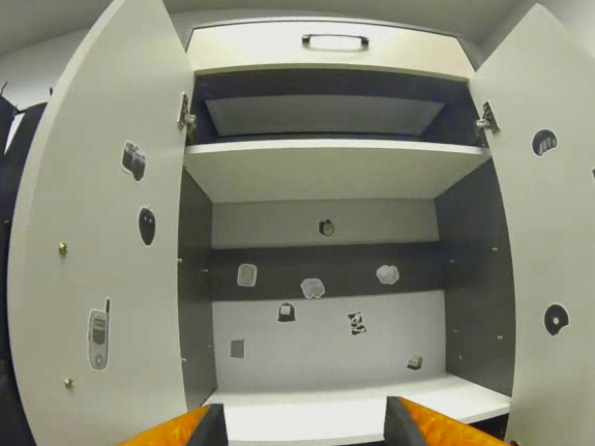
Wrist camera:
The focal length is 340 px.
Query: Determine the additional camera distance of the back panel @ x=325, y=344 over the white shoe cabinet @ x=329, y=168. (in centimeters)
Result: 14.0 cm
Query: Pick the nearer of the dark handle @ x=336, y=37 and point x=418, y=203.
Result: the dark handle @ x=336, y=37
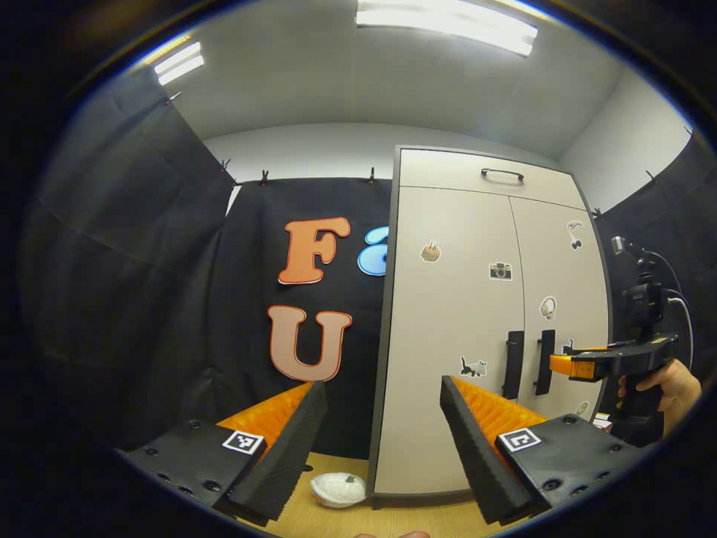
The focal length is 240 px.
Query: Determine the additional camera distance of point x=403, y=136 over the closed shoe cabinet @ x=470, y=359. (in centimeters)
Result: 165.8 cm
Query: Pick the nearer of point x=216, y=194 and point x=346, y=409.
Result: point x=346, y=409
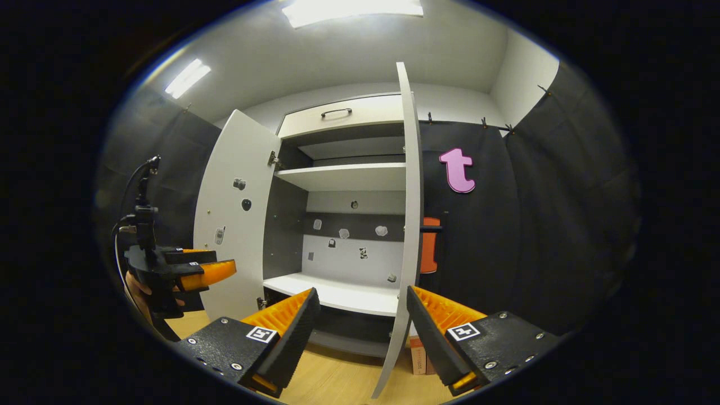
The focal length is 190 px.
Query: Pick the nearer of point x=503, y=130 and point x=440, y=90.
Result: point x=503, y=130
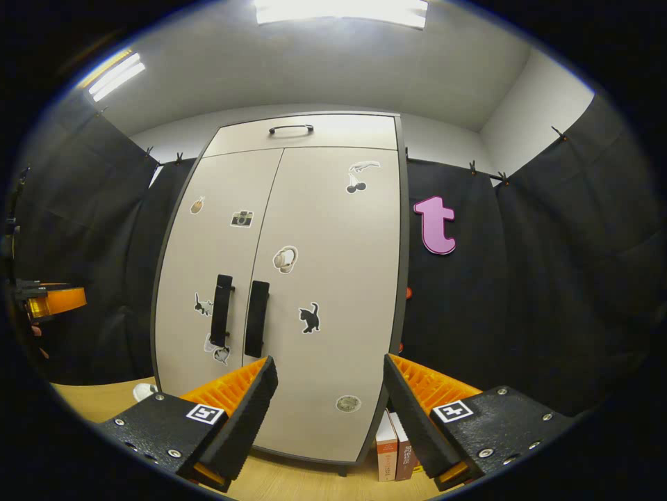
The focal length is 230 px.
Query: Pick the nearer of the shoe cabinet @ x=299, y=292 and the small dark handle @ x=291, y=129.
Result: the shoe cabinet
